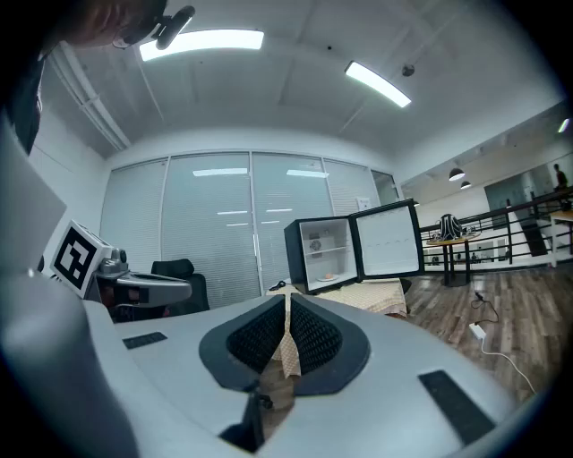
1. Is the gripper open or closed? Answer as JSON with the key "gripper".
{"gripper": "open"}
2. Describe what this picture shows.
A wide-angle view from a gripper shows an office-like room with frosted glass panels, bright ceiling lights, and a small black-and-white cabinet with its door open on a cloth-covered table.
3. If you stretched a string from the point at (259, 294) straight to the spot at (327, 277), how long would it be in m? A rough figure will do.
Approx. 0.9 metres.
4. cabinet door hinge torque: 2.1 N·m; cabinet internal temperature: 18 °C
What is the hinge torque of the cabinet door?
The cabinet door's hinge torque is 2.1 N·m.
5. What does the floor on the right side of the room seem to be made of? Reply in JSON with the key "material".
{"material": "wood"}
